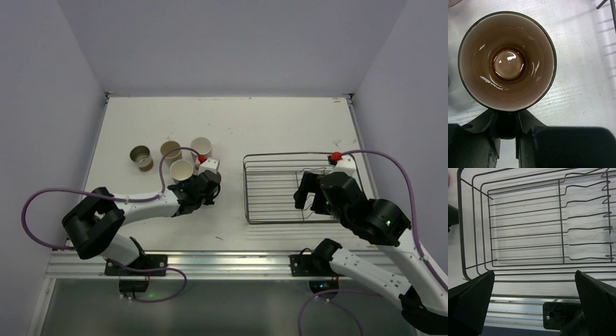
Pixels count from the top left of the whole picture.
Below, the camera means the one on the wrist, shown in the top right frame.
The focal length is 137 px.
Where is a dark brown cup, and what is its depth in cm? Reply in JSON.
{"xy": [506, 61], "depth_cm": 14.8}
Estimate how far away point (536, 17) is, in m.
0.166
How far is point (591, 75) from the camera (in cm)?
17.6
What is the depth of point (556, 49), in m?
0.171
